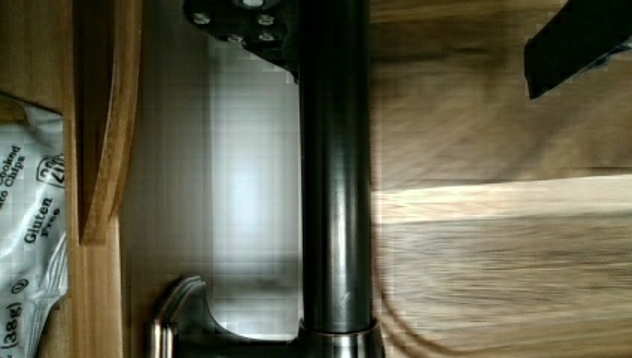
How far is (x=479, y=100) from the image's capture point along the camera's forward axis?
0.20 metres

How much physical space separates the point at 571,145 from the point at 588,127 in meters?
0.01

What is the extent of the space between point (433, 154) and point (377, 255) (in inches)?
1.99

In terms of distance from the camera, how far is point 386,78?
7.87 inches

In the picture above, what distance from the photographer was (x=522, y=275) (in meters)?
0.20

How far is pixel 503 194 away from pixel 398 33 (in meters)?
0.08

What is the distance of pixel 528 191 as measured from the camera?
20.2 cm

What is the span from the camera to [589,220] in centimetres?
20.4

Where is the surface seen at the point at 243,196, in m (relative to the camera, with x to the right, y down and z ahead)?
(-0.036, 0.010, 0.212)

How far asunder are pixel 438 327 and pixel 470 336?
0.01 meters

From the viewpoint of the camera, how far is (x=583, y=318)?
0.672 feet

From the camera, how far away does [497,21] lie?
200 mm

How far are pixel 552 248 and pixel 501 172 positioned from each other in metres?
0.04

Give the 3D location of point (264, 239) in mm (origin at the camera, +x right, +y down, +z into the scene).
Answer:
(-27, 30, 213)

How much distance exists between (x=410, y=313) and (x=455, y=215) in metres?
0.05

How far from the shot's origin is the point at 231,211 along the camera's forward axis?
212mm

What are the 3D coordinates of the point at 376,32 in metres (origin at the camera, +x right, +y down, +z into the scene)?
(0.023, -0.062, 0.200)

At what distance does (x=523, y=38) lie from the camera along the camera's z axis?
0.656 feet
